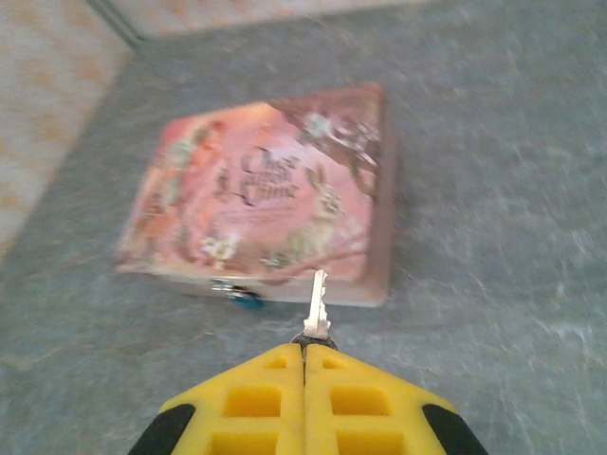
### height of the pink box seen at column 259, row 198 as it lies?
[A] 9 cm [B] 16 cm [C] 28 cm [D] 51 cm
[A] 9 cm

